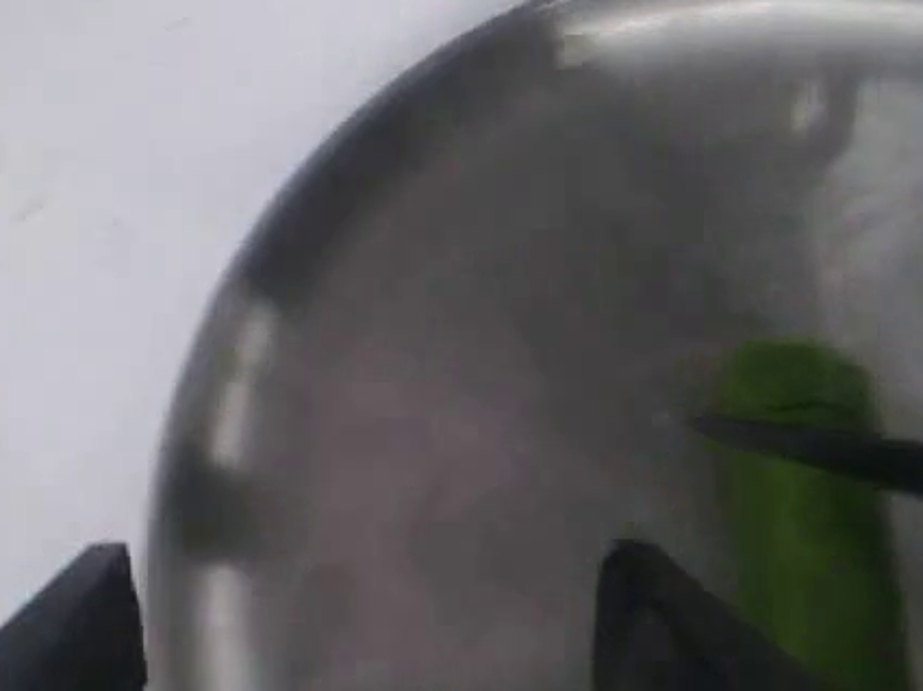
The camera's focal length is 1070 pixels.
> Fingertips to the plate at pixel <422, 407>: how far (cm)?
8.9
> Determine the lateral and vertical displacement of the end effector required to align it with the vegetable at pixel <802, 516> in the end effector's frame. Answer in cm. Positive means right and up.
+7.6, -2.3
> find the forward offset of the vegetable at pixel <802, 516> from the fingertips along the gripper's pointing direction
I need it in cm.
6.3
